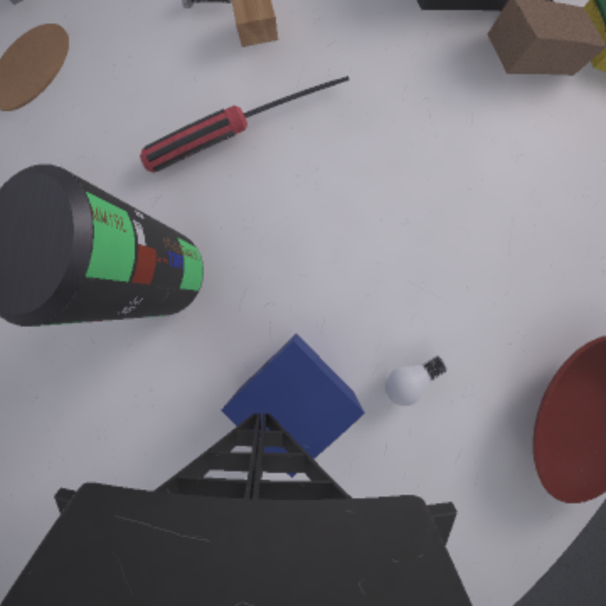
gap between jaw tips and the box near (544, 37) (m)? 0.290 m.
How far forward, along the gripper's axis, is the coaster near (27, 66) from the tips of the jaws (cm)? 11.9 cm.
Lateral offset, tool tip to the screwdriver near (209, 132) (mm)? 35 mm to the left.
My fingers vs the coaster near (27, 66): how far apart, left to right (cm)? 21.4 cm to the left.
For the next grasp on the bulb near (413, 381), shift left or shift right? Right.
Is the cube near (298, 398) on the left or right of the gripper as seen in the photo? Right.
